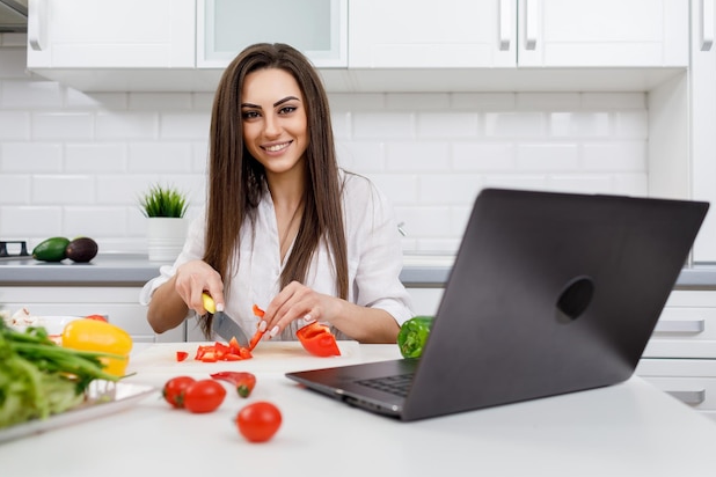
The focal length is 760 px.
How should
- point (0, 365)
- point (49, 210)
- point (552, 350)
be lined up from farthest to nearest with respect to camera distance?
point (49, 210)
point (552, 350)
point (0, 365)

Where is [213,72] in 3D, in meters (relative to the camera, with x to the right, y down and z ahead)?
(-0.47, -0.54, 2.44)

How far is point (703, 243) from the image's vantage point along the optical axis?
2.33 metres

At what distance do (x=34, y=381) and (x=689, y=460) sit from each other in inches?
21.6

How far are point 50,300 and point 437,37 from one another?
1.40m

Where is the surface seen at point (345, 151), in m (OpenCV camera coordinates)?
(-0.04, -0.32, 2.77)

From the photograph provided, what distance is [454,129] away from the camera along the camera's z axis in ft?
9.04

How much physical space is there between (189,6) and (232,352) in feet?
5.24

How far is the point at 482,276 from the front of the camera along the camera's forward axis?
670mm

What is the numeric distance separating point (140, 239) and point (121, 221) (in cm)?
9

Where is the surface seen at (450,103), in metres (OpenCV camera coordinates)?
(0.33, -0.49, 2.75)

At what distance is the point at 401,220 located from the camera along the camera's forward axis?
2768 millimetres

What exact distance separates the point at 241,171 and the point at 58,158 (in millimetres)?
1251

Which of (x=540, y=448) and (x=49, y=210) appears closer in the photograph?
(x=540, y=448)

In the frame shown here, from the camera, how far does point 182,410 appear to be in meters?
0.79

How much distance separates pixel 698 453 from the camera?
2.14 ft

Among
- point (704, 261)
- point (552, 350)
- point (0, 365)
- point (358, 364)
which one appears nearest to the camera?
point (0, 365)

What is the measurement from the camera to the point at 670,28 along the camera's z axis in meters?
2.35

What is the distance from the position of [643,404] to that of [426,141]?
1993 millimetres

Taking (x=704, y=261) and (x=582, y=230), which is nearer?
(x=582, y=230)

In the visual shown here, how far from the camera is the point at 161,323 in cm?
179

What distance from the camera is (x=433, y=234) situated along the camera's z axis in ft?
9.02

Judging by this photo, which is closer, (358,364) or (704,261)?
(358,364)
